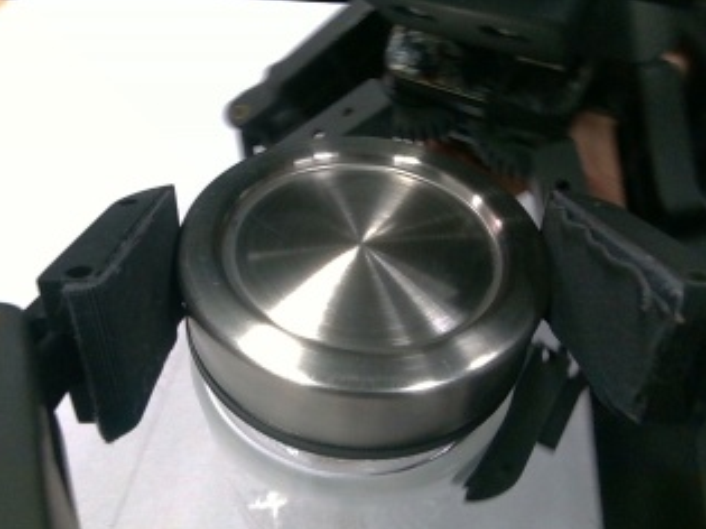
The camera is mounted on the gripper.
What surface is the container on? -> A plain white surface
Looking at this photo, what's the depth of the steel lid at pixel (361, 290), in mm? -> 91 millimeters.
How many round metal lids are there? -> There is one round metal lid.
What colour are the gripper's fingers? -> Black
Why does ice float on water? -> Ice floats because it is less dense than liquid water.
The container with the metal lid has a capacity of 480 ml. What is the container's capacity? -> 480 ml
